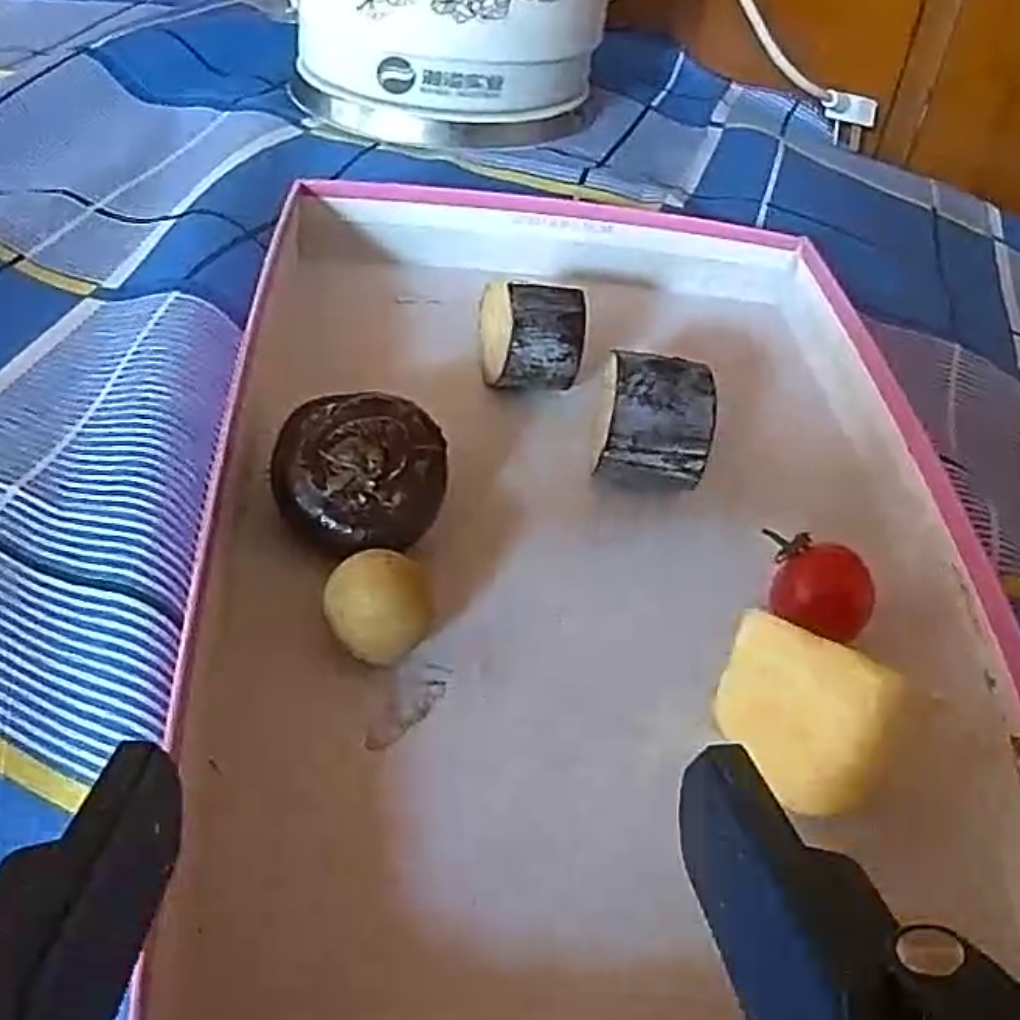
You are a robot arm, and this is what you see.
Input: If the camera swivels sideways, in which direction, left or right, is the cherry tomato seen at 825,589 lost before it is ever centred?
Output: Left
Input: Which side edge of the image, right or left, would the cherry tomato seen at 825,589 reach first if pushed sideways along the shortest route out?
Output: Right
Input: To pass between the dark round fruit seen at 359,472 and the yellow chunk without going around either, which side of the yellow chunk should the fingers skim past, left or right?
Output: Left
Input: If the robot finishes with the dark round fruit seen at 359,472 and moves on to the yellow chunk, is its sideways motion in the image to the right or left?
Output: Right
